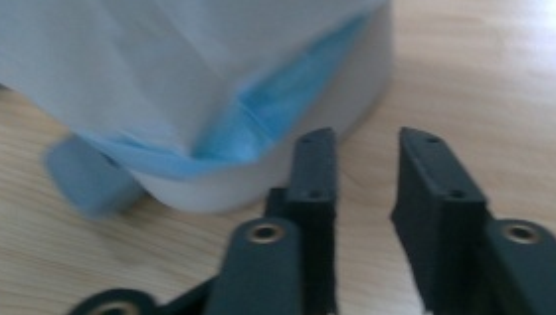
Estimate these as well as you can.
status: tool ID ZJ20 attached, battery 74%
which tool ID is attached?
ZJ20
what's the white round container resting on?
It's resting on a light wood-look surface.
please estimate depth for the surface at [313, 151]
Estimated at 10.0 centimetres.
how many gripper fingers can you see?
two
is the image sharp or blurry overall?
blurry
